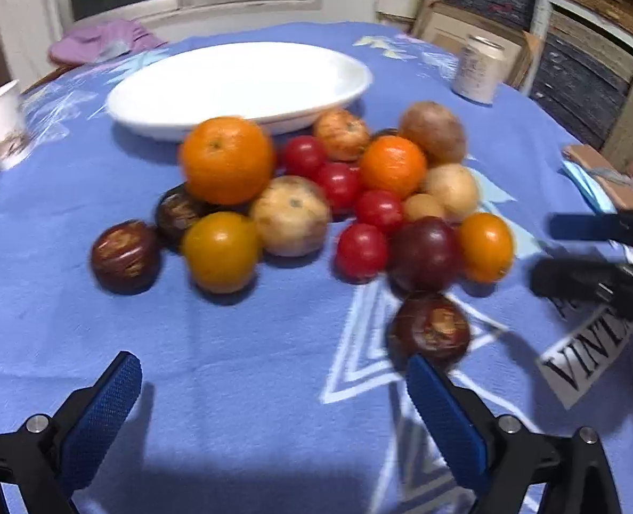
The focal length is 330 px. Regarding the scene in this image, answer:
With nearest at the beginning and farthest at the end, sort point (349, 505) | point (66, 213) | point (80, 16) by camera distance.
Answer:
point (349, 505), point (66, 213), point (80, 16)

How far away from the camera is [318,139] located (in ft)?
0.733

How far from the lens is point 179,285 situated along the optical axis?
0.156m

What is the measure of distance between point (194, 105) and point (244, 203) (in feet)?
0.617

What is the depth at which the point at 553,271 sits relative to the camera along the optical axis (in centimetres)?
11.3

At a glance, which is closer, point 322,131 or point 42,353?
point 42,353

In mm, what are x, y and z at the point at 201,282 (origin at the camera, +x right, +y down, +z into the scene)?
(-52, 11, 142)

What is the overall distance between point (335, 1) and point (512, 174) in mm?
1416

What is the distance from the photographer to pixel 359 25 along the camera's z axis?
58.2cm

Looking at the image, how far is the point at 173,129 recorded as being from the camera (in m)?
0.195

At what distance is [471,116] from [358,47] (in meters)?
0.255

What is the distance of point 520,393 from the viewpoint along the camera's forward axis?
5.09 inches

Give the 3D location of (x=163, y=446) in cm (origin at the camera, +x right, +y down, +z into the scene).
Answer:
(-5.9, 7.6, 10.5)

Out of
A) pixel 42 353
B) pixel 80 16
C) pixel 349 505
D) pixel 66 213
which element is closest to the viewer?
pixel 349 505

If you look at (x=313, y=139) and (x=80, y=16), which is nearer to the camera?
(x=313, y=139)

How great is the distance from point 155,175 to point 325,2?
1457 millimetres

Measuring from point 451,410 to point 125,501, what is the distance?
123 millimetres

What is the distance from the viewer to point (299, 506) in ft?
0.314

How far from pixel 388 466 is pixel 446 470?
2.6 centimetres

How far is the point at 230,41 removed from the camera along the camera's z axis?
1.523 ft

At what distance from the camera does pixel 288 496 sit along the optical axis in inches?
3.87

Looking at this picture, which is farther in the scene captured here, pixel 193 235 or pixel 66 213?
pixel 66 213

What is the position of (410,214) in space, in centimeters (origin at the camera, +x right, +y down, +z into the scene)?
(5.4, -2.4, 18.0)
